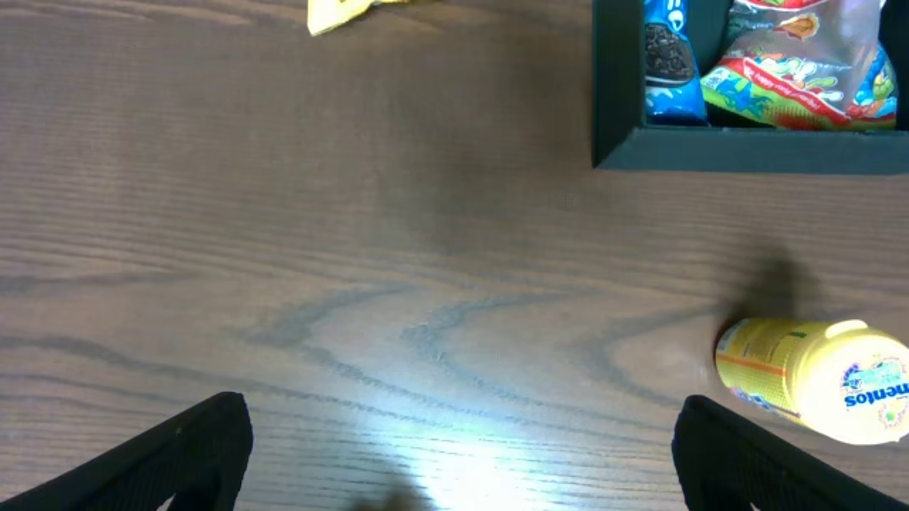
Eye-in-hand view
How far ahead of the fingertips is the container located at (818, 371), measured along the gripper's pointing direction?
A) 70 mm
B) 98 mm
B

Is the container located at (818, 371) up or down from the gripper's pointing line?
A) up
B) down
B

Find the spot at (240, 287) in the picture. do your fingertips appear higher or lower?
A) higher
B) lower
B

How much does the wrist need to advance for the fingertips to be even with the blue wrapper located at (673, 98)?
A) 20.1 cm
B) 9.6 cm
A

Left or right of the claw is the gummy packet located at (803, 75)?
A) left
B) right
B

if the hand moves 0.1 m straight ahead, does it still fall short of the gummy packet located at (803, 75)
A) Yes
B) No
A

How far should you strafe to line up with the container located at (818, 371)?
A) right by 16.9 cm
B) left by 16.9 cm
A

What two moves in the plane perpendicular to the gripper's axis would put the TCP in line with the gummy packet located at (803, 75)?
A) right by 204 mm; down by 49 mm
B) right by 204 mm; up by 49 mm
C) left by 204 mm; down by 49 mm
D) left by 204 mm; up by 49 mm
B

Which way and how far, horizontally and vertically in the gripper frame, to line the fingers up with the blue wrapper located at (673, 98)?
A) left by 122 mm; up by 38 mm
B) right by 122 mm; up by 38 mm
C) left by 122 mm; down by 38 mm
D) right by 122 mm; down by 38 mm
B

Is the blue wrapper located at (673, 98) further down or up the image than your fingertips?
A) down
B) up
B

